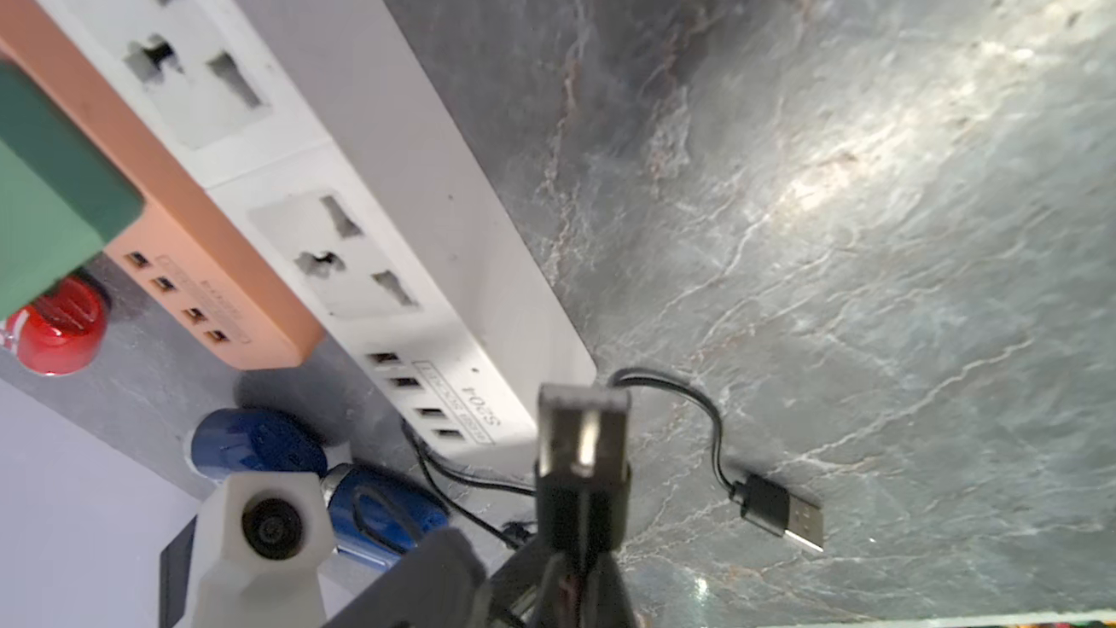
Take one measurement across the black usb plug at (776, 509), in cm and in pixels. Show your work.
Physical size ~ 3.0 cm
Edges: (734, 487), (824, 534)
Size in pixels = sqrt((824 - 734)**2 + (534 - 487)**2) = 102 px
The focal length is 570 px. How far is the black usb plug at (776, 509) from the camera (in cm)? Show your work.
Distance = focal length * physical size / size in pixels = 570 * 3.0 / 102 = 16.8 cm
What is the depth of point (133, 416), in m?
0.430
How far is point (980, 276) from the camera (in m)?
0.112
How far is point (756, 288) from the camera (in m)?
0.135
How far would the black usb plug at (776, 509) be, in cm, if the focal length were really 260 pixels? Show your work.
Distance = focal length * physical size / size in pixels = 260 * 3.0 / 102 = 7.6 cm
